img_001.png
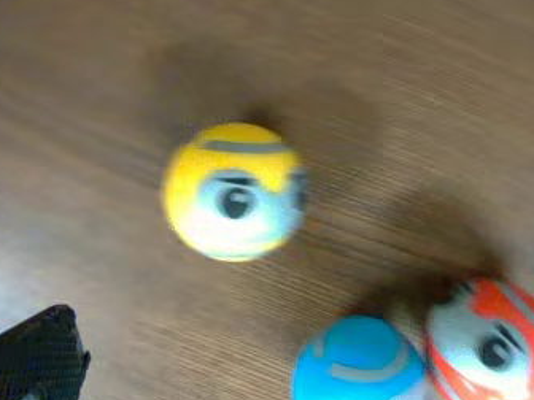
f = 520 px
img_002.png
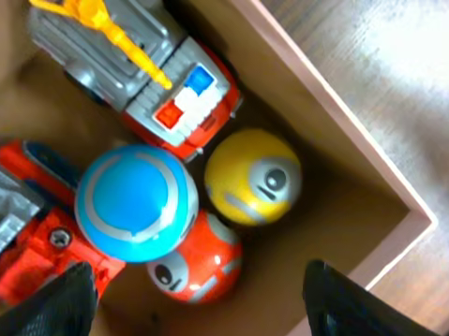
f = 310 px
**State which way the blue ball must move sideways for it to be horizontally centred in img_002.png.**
right

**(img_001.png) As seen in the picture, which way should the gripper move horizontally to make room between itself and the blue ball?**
left

